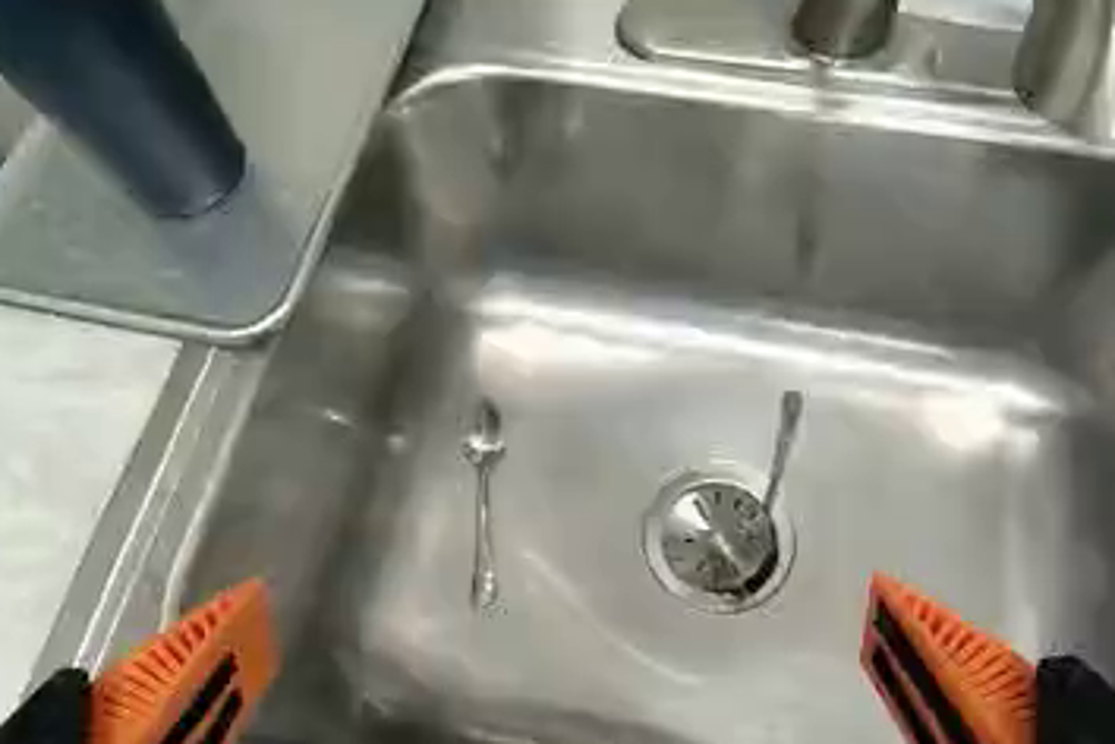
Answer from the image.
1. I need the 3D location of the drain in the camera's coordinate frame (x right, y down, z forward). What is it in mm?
(115, 92, 556)
